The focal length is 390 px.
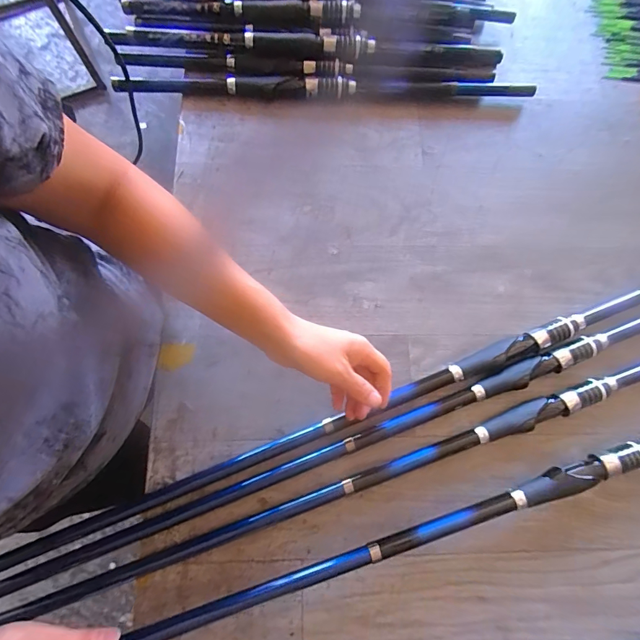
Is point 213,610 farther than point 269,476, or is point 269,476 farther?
point 269,476

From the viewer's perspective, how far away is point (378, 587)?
434 millimetres

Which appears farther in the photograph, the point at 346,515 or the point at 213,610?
the point at 346,515

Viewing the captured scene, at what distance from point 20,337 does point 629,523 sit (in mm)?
633

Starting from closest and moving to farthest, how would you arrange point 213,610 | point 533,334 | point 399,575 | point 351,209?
point 213,610 < point 399,575 < point 533,334 < point 351,209

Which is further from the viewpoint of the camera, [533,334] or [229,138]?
[229,138]

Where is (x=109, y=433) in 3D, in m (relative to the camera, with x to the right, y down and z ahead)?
(-0.202, 0.109, 0.369)

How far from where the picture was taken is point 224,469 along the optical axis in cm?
44.8

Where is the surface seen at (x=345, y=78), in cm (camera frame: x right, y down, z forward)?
(3.7, -35.8, 56.0)

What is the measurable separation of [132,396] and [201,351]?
10.2 cm

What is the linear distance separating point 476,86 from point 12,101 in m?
0.604

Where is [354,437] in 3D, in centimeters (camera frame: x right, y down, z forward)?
(4.0, 13.6, 45.3)

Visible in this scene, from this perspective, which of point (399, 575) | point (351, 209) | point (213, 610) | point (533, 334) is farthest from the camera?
point (351, 209)

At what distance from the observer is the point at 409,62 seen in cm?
56.7

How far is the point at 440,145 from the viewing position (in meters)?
0.576

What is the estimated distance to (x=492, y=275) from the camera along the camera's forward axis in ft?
1.727

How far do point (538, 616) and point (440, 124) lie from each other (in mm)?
646

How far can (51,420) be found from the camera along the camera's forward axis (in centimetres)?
28.6

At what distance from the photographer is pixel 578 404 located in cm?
47.1

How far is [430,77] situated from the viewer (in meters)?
0.572

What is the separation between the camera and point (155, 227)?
0.330 m

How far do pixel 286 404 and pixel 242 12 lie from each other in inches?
22.48

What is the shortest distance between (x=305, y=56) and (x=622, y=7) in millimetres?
564
